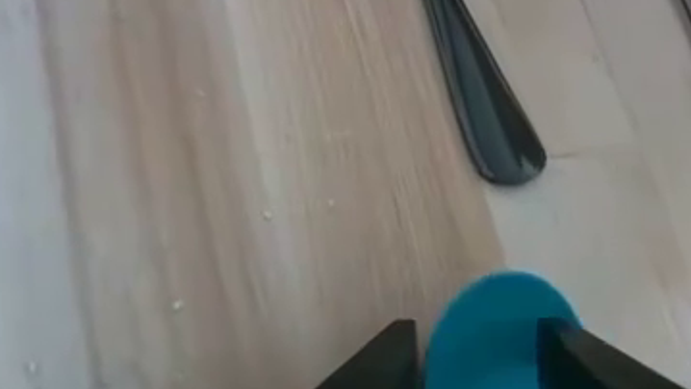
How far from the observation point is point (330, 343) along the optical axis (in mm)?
110

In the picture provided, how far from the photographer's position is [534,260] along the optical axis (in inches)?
4.89

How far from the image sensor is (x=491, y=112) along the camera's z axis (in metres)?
0.135

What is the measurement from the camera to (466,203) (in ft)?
0.415

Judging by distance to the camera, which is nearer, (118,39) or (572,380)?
(572,380)

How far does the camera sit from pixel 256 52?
13.1 centimetres

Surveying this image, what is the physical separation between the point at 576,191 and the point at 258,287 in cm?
7.2

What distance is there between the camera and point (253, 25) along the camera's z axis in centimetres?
13.3

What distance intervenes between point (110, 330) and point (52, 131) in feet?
0.121

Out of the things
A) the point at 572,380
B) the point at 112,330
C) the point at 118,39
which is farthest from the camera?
the point at 118,39

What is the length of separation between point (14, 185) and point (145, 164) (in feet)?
0.067

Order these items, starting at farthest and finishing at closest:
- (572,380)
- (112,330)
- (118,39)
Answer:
(118,39) → (112,330) → (572,380)

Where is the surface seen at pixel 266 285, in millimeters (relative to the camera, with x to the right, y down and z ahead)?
(-14, 16, 112)

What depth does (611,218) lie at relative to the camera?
132 mm

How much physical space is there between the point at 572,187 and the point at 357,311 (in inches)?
2.24

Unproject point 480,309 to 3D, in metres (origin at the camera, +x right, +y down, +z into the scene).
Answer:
(0.024, 0.020, 0.108)

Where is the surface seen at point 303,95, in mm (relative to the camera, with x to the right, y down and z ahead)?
(-8, -20, 129)

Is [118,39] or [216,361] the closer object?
[216,361]

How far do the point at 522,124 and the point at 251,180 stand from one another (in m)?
0.060

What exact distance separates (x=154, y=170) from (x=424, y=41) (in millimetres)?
64

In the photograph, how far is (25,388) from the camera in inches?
3.88

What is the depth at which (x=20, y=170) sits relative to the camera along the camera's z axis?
112 mm
